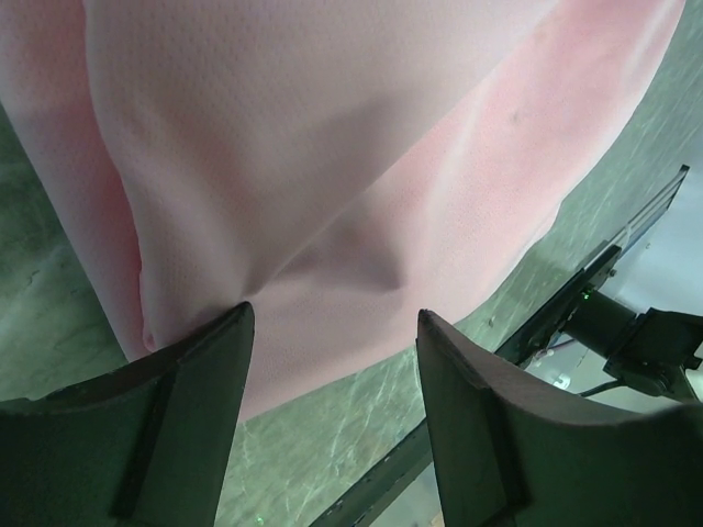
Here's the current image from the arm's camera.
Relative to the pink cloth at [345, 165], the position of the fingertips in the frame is lower.
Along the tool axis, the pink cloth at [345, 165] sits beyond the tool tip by 2.0cm.
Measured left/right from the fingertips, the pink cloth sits 0.4cm right.
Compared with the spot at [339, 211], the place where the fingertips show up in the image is lower.
